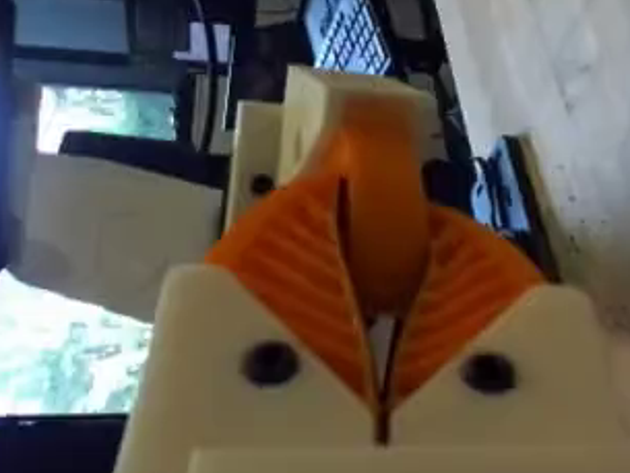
### Could you tell me how far apart the surface at (507, 182) and the surface at (222, 403) really are?
Close to 382 millimetres.

### How far off is the surface at (507, 182) from whoever took this picture?
Maybe 488 millimetres.

### Work out which of the surface at (366, 401) and the surface at (281, 259) is closer to the camera.
The surface at (366, 401), it seems.

### Find the depth of the surface at (372, 178).
Estimated at 182 millimetres.

